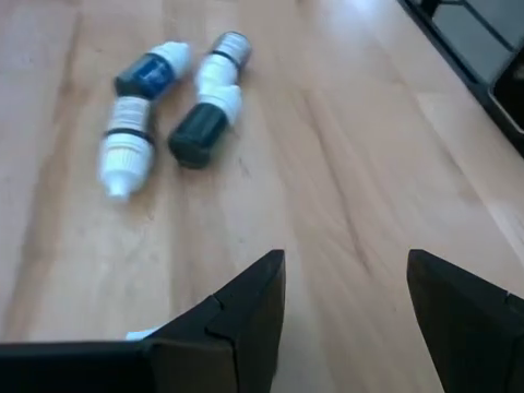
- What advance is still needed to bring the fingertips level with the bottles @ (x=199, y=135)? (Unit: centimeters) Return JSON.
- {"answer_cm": 3.9}
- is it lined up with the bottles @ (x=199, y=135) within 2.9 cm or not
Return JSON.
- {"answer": false}
